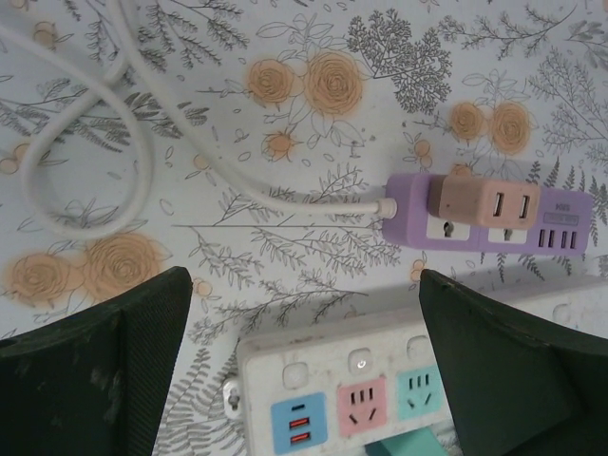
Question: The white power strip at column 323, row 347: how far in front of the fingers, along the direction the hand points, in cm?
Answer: 0.8 cm

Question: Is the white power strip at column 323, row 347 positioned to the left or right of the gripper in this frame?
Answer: Right

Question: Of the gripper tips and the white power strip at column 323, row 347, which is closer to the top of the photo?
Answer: The gripper tips

